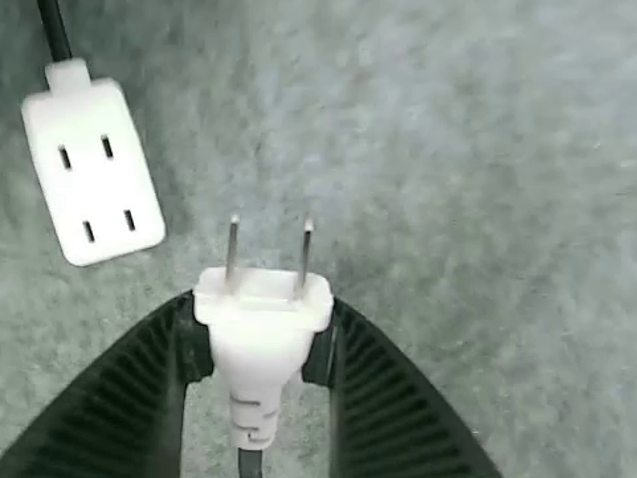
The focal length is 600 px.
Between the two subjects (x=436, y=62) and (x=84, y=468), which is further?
(x=436, y=62)

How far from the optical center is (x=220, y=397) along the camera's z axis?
213 millimetres

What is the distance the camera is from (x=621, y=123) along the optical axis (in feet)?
0.768

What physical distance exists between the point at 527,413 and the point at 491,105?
0.125 m

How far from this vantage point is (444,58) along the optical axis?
0.688ft

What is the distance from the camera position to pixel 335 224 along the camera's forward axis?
212 mm

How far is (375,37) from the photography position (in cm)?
20.2

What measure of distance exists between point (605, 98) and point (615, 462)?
0.154 m

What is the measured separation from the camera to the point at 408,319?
0.227 metres

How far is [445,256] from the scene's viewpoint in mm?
226

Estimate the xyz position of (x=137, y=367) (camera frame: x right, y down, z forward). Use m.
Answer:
(-0.031, 0.022, 0.101)

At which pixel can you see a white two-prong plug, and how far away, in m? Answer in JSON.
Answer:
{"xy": [262, 301], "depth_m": 0.113}

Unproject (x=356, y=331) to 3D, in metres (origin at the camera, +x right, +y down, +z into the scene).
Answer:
(0.007, 0.018, 0.115)

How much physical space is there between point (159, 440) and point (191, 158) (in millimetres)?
120

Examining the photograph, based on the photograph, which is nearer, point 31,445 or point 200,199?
point 31,445

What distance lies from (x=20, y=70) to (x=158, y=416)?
5.13 inches

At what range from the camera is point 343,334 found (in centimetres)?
11.5

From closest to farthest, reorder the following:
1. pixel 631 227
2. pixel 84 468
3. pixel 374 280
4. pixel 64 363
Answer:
pixel 84 468
pixel 64 363
pixel 374 280
pixel 631 227
